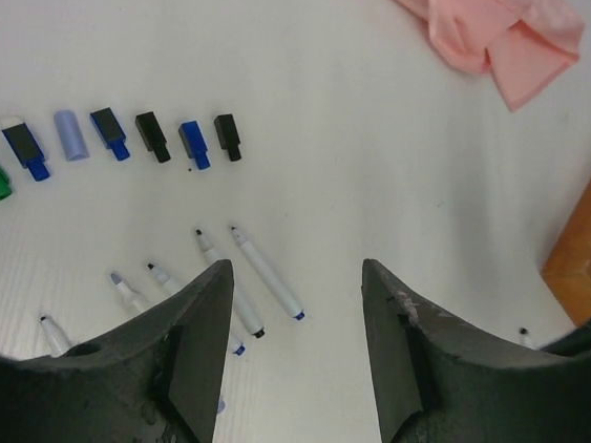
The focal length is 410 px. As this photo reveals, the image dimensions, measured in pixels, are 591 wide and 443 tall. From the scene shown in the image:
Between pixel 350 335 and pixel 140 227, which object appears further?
pixel 350 335

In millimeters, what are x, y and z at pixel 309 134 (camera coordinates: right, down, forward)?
(11, -72, 340)

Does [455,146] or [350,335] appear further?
[455,146]

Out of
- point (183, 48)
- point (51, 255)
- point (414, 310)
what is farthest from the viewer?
point (183, 48)

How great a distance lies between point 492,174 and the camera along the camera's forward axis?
1.434 ft

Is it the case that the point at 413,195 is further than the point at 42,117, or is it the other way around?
the point at 413,195

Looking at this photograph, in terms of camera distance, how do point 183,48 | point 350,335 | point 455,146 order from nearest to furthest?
point 183,48, point 350,335, point 455,146

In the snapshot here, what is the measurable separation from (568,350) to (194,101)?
287mm

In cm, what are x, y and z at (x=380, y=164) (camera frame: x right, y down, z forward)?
(7.7, -5.2, 37.0)

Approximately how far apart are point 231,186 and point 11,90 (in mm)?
148

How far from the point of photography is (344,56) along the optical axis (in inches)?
14.66

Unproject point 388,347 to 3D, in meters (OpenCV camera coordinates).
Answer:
(0.024, 0.032, 0.104)

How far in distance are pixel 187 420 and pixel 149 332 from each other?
0.02m

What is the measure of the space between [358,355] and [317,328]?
43 mm

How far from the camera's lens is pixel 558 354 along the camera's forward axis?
22.7 centimetres

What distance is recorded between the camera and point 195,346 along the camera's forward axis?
0.318 feet

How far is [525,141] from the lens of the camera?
18.66 inches

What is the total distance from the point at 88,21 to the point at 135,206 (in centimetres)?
13.2

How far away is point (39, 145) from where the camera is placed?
25.1cm

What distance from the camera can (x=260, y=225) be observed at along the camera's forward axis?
0.31 m

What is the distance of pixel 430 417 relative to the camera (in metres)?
0.07

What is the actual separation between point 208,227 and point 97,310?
87mm

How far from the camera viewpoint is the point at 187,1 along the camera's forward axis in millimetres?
312
